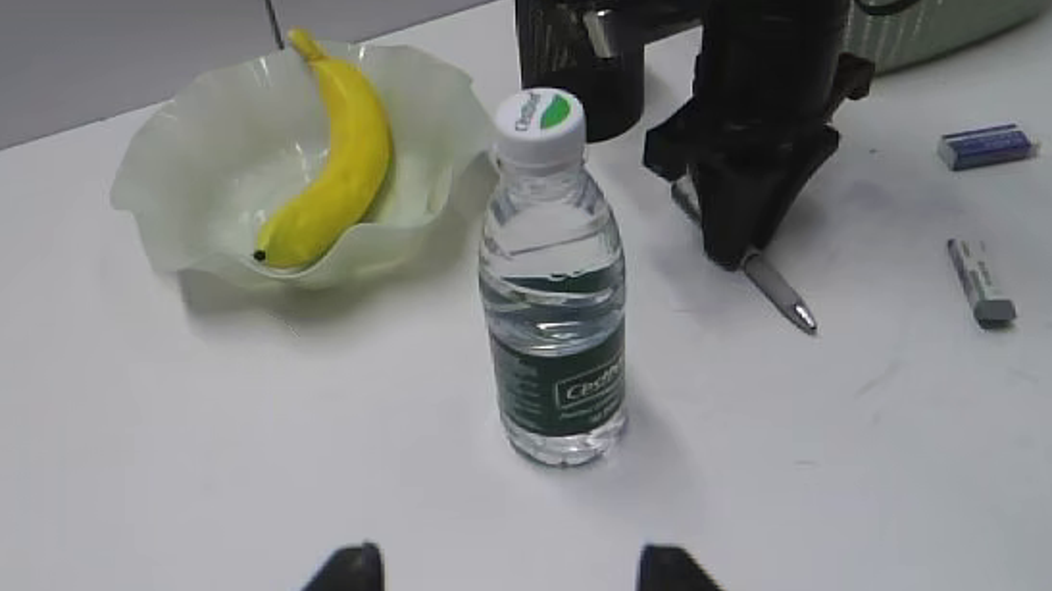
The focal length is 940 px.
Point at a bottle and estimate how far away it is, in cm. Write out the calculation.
Pixel: (551, 241)
Endpoints: (479, 277), (624, 277)
Span in pixels = 624 - 479 = 145 px
Real span ≈ 5.6 cm
Distance from the camera = focal length × real span / span in pixels = 940 × 5.6 / 145 = 36.3 cm
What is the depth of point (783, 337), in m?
0.469
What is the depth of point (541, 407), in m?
0.398
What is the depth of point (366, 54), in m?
0.610
